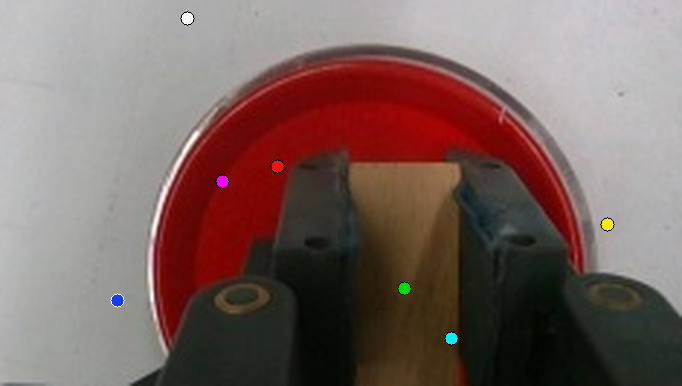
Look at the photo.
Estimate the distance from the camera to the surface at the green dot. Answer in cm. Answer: 9.3 centimeters or so.
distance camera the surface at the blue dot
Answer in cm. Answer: 13.3 centimeters or so.
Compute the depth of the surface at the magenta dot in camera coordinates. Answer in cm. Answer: Looks like 11.4 centimeters.
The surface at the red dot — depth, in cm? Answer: The camera is 11.3 centimeters from the surface at the red dot.
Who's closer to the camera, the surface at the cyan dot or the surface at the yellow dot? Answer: The surface at the cyan dot, it seems.
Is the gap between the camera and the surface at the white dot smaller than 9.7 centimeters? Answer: No.
